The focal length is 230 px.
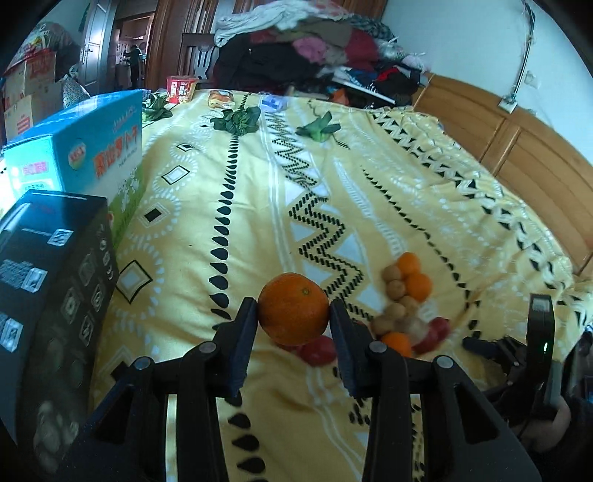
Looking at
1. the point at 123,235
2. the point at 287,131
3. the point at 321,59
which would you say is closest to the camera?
the point at 123,235

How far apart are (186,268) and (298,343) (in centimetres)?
13.9

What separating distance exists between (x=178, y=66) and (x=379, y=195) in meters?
1.908

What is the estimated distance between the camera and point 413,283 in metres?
0.243

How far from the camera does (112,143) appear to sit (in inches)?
6.03

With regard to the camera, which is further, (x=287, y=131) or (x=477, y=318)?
(x=287, y=131)

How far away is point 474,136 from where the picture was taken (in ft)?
2.509

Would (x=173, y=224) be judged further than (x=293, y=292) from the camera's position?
Yes

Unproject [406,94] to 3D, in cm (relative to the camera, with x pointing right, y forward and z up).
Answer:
(70.3, 108.3, 96.5)

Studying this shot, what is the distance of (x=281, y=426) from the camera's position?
0.125 metres

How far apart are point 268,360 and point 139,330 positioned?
4.22 inches

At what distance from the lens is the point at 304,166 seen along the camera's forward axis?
0.456 m

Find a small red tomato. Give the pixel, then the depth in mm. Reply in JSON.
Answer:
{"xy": [319, 350], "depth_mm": 169}

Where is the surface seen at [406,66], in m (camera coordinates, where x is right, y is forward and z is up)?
(0.693, 0.972, 1.132)

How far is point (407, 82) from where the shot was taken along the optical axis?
1017 millimetres

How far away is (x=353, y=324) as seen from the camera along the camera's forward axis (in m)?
0.092

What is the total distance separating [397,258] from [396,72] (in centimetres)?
139.7

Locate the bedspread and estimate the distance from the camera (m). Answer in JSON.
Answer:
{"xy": [230, 237], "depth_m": 0.250}

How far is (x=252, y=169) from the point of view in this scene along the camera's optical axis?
14.36 inches
